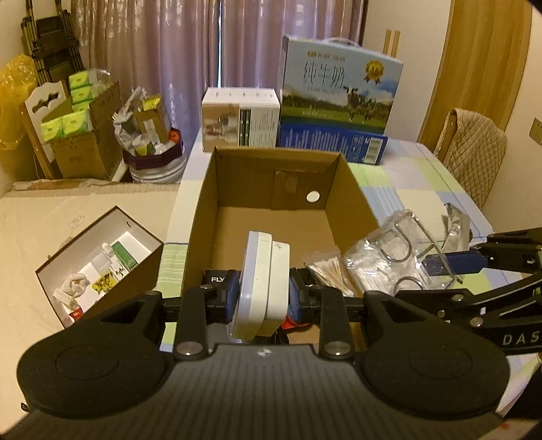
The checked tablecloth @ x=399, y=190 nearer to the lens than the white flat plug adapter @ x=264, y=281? no
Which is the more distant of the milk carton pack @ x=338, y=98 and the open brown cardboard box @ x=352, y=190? the milk carton pack
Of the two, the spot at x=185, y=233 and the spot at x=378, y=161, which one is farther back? the spot at x=378, y=161
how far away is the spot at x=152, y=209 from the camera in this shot 84.5 centimetres
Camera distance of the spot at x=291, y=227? 45.5 centimetres
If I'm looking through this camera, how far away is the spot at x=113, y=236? 69.8 centimetres
